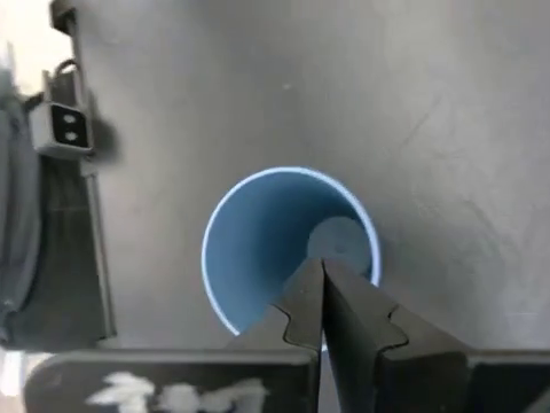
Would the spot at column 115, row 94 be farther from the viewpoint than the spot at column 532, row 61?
yes

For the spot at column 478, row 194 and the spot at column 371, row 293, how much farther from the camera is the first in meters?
0.167 meters

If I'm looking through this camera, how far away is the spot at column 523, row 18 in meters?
0.240 meters

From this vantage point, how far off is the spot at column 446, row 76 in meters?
0.257 meters

